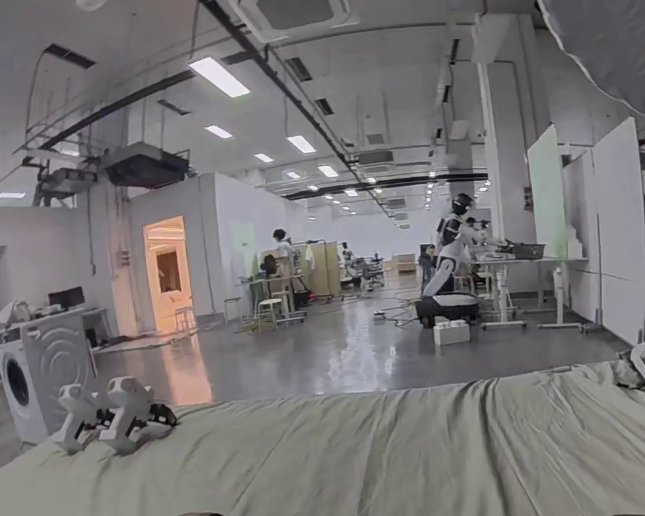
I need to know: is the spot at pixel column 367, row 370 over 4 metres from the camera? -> No.
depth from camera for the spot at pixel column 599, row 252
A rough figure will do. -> 2.8 metres.
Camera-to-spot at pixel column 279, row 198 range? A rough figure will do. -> 8.0 metres.
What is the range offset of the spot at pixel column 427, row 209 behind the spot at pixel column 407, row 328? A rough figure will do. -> 2.7 metres.
